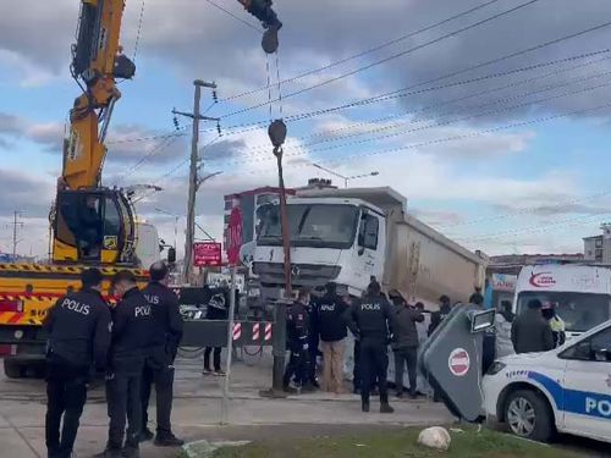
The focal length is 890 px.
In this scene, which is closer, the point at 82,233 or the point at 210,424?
the point at 210,424

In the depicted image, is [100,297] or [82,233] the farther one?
[82,233]

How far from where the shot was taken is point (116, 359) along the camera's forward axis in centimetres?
869

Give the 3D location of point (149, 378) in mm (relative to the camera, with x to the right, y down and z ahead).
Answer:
(-1695, 1623, 9671)

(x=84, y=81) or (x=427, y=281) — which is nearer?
(x=84, y=81)

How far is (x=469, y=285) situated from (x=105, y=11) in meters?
13.5

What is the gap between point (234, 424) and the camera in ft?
36.5

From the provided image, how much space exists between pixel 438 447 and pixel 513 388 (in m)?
2.70

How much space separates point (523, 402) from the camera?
10.7 metres

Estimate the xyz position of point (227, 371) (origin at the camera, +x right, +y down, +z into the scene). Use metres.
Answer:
(-0.97, 1.78, 11.10)

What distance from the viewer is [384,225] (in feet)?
65.6

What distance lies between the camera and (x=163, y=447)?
9489mm

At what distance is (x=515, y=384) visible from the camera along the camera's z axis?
10914 millimetres

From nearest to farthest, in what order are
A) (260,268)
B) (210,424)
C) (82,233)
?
(210,424), (82,233), (260,268)

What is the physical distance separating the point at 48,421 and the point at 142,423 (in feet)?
5.06

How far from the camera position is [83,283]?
27.2 ft

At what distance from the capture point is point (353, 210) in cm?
1867

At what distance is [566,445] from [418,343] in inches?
160

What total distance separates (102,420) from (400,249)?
10.8m

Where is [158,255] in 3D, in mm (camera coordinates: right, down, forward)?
(-4233, 773, 25564)

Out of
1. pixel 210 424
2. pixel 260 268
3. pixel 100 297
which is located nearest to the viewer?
pixel 100 297

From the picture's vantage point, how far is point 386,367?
12958 millimetres

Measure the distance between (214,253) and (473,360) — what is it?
8747 mm
